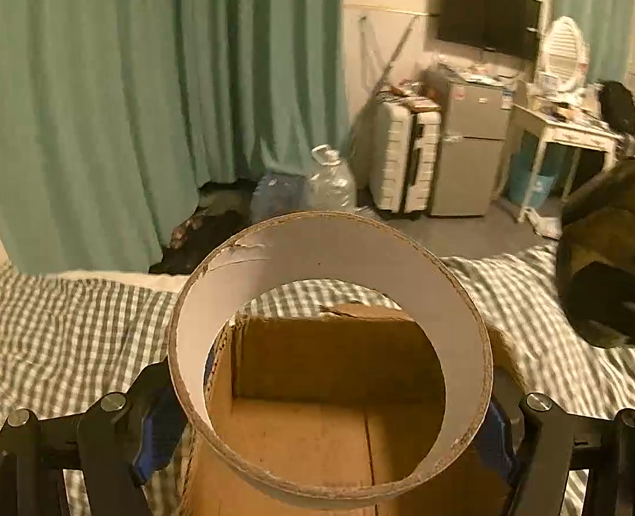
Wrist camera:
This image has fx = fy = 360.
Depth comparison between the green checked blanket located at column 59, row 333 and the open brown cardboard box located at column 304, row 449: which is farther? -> It's the green checked blanket.
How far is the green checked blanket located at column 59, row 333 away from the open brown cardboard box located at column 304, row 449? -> Best guess: 0.381 m.
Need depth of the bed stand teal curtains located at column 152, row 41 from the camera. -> Around 0.995 m.
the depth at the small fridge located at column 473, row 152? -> I'd say 1.604 m.
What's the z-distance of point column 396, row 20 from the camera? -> 1.584 m from the camera.
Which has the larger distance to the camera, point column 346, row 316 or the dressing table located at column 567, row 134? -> My answer is the dressing table located at column 567, row 134.
